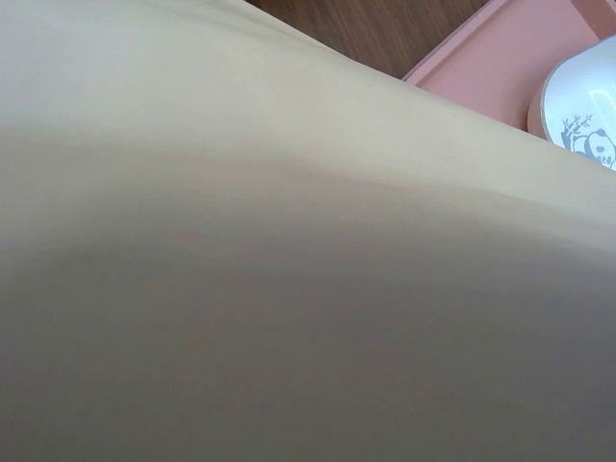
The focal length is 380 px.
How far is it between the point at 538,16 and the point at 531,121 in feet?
0.377

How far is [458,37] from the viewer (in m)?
0.281

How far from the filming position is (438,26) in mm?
322

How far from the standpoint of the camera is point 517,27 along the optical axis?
0.323 m

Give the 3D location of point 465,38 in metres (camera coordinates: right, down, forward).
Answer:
(0.113, -0.150, 0.283)

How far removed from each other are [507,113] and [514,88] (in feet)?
0.080

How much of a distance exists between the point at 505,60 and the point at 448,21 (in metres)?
0.060

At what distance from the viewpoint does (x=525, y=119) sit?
1.028ft

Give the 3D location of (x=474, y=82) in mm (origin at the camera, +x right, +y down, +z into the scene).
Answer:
(129, -127, 307)

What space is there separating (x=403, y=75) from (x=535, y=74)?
11.7 centimetres

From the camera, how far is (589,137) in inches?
12.52

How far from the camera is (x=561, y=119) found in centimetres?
30.8

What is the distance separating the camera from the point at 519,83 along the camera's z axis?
31.7 cm

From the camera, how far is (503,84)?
0.313 meters

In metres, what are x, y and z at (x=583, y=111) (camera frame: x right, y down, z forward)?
(0.227, -0.106, 0.316)

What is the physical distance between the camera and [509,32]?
32.1cm
